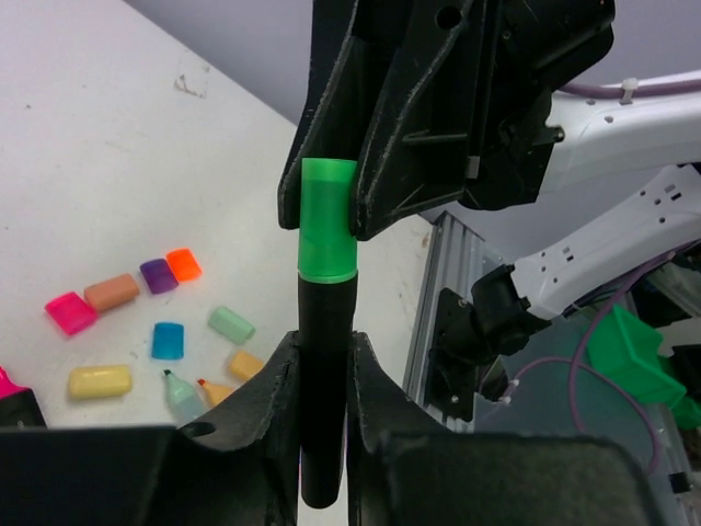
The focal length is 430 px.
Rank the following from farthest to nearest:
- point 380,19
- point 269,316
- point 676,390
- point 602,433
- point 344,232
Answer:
1. point 676,390
2. point 602,433
3. point 269,316
4. point 380,19
5. point 344,232

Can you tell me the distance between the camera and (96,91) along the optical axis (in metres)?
0.506

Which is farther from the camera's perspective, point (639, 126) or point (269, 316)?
point (269, 316)

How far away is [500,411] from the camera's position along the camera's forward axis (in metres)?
0.577

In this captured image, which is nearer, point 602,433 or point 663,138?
point 663,138

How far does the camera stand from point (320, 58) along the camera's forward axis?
0.463 ft

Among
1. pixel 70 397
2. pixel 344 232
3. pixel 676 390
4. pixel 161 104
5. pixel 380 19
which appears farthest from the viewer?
pixel 676 390

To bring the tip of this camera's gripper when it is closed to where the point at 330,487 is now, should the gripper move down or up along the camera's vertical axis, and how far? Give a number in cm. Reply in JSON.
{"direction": "down", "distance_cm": 4.2}

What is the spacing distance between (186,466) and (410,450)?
0.022 metres

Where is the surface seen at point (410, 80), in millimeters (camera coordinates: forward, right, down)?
(129, 16, -56)

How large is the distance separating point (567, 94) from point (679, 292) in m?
1.243

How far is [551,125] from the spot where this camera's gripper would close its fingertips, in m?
0.226

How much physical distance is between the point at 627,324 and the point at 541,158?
0.641m

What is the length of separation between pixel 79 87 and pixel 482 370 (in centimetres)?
62.1

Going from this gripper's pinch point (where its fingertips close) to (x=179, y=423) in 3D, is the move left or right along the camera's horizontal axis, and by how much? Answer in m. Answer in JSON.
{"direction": "left", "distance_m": 0.140}

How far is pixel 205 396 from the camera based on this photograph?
375 millimetres

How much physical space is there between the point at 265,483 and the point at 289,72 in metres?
0.736

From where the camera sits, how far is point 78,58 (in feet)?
1.705

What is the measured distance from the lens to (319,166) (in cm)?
11.1

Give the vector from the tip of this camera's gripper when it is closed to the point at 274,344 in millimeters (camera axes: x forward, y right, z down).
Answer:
(299, -79, 57)

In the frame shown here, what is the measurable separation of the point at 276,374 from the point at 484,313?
0.433 m

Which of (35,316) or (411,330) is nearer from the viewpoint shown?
(35,316)

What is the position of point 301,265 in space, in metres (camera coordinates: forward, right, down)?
(0.117, -0.015, 0.000)

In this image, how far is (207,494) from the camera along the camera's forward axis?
1.84 inches

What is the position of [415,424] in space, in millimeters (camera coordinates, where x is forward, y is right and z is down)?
(74, 10, 27)

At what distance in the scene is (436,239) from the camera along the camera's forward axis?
73.9 cm

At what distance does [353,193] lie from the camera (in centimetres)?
11.3
